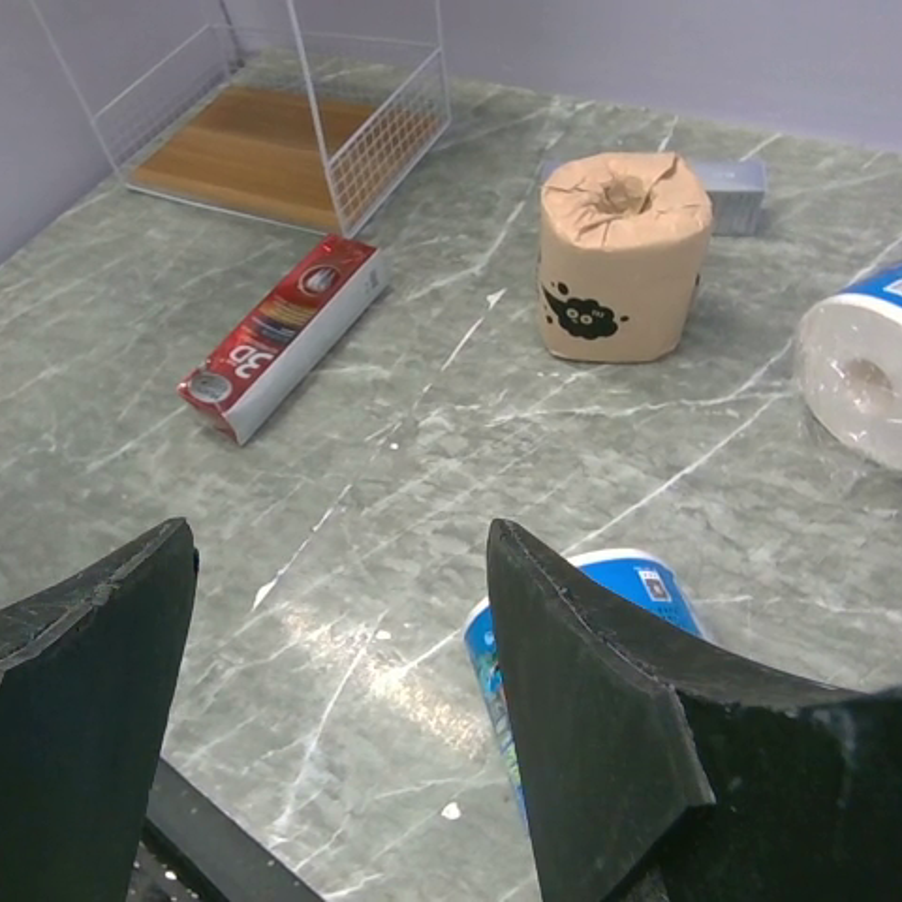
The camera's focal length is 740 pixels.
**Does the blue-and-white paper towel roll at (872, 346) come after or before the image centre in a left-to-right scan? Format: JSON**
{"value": "after"}

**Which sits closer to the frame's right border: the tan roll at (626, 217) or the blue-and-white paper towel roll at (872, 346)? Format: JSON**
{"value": "the blue-and-white paper towel roll"}

